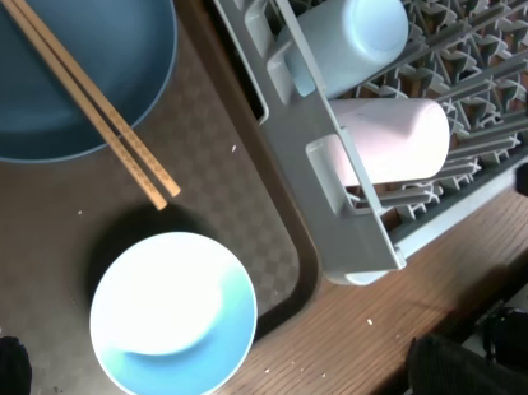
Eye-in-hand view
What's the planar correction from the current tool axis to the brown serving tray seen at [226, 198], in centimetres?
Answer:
It's 1.0 centimetres right and 7.6 centimetres down.
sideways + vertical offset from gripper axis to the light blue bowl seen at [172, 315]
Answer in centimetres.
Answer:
Move 3.4 centimetres left and 15.2 centimetres down.
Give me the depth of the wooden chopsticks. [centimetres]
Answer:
It's about 28.0 centimetres away.
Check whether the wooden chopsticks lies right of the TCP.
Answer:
No.
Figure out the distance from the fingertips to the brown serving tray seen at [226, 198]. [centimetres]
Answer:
About 27.0 centimetres straight-line.
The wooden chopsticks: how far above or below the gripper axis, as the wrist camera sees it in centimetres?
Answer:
Should be 1.5 centimetres up.
